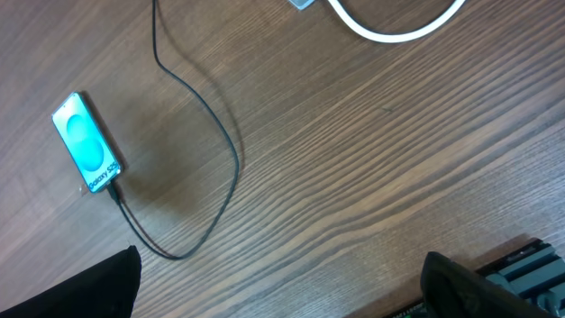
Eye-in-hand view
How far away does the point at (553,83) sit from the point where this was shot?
The camera is 0.279 metres from the point at (553,83).

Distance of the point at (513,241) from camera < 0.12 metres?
no

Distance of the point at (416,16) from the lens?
Estimated at 0.312 metres.

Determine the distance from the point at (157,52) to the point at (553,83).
approx 0.460 metres

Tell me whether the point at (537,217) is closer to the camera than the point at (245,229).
yes

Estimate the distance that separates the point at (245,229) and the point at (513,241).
Close to 0.288 metres.

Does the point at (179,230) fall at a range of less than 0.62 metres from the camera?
yes

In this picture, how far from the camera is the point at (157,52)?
I'd say 0.406 metres.

